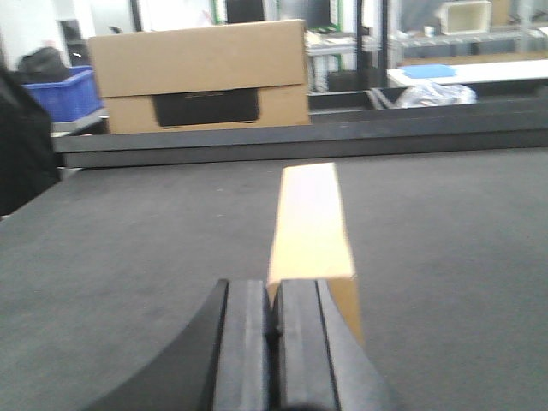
Query: Is the package at 310,223 set back farther from the camera than the blue crate at 60,90? Yes or no?
Result: no
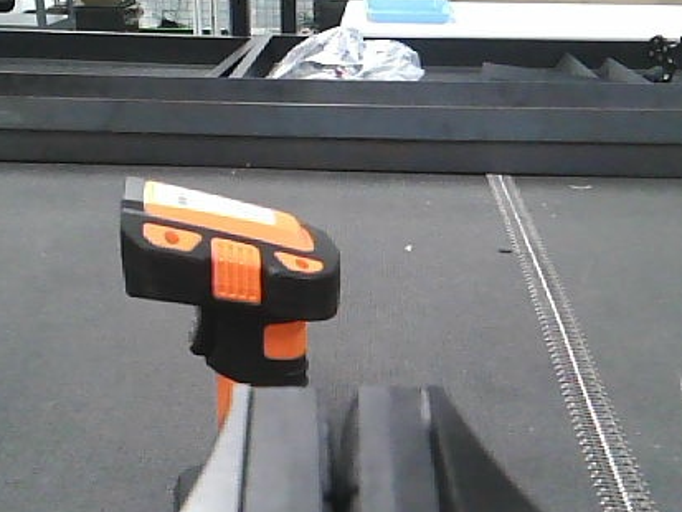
Query: Is the point at 598,98 set back farther from the camera than the scanner gun at 230,270? Yes or no?
Result: yes
